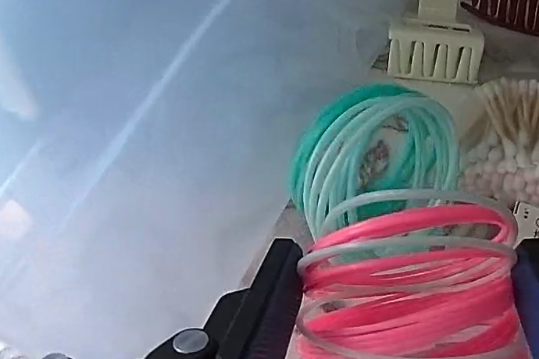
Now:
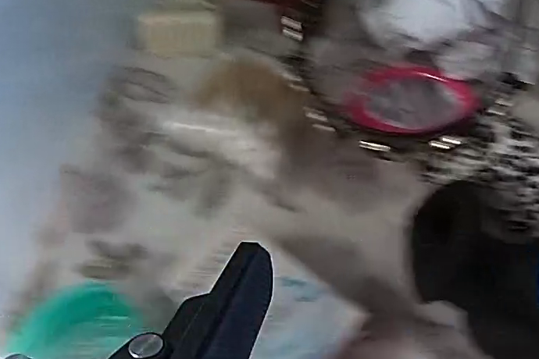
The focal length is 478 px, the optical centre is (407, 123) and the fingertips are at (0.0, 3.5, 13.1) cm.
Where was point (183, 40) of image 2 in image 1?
[437, 65]
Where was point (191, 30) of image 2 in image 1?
[447, 54]
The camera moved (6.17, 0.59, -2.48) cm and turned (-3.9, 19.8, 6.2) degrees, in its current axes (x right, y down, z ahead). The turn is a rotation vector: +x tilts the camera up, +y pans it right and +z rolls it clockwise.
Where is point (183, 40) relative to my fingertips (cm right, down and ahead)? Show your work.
In image 1: (437, 65)
Lens distortion: too large to triangulate
Depth ≈ 26.1 cm
Right of the camera ≈ -13.4 cm
Down from the camera ≈ -5.0 cm
Offset = (right, down, depth) − fingertips = (-13.4, -5.0, 26.1) − (0.0, 3.5, 13.1) = (-13.4, -8.5, 13.0) cm
Would closing now pinch that exact spot? no
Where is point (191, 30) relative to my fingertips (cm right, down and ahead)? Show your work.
In image 1: (447, 54)
Lens distortion: too large to triangulate
Depth ≈ 25.9 cm
Right of the camera ≈ -12.8 cm
Down from the camera ≈ -5.5 cm
Offset = (right, down, depth) − fingertips = (-12.8, -5.5, 25.9) − (0.0, 3.5, 13.1) = (-12.8, -9.0, 12.8) cm
Would closing now pinch that exact spot? no
